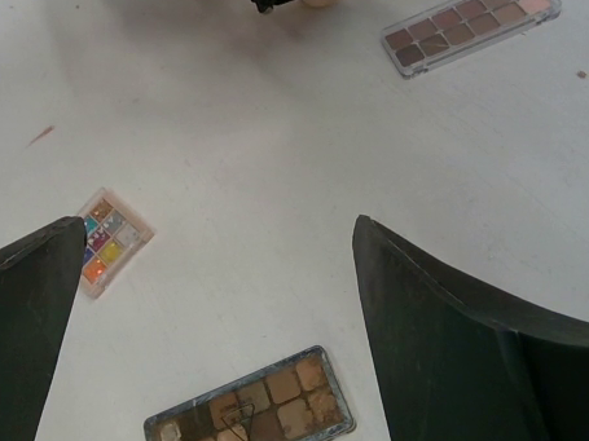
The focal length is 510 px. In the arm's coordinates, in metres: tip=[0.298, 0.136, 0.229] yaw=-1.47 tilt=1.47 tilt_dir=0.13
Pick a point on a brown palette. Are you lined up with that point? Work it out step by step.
Brown palette: pixel (247, 426)
Spot straight below the gripper: (328, 375)
Error right in the picture ≈ -0.053 m
Error up in the picture ≈ -0.027 m
Picture right, in the arm's axes = (cos(yaw), sin(yaw)) = (cos(-1.47), sin(-1.47)) = (0.101, -0.995)
Picture up, in the arm's axes = (-sin(yaw), cos(yaw)) = (0.995, 0.101)
Move = error right · picture right + error up · picture up = -0.053 · (0.101, -0.995) + (-0.027) · (0.995, 0.101) = (-0.032, 0.050) m
Goal = tip + move = (0.298, 0.136) + (-0.032, 0.050) = (0.266, 0.186) m
Length of the move = √((-0.032)² + 0.050²) = 0.059 m
Lined up (within 0.02 m)? 0.059 ≥ 0.02, so no
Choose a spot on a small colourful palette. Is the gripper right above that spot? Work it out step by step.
Small colourful palette: pixel (108, 238)
Spot straight below the gripper: (328, 375)
Error right in the picture ≈ -0.176 m
Error up in the picture ≈ 0.119 m
Picture right, in the arm's axes = (cos(yaw), sin(yaw)) = (cos(-1.47), sin(-1.47)) = (0.101, -0.995)
Picture up, in the arm's axes = (-sin(yaw), cos(yaw)) = (0.995, 0.101)
Move = error right · picture right + error up · picture up = -0.176 · (0.101, -0.995) + 0.119 · (0.995, 0.101) = (0.101, 0.187) m
Goal = tip + move = (0.298, 0.136) + (0.101, 0.187) = (0.399, 0.323) m
Length of the move = √(0.101² + 0.187²) = 0.213 m
Lined up (within 0.02 m)? 0.213 ≥ 0.02, so no
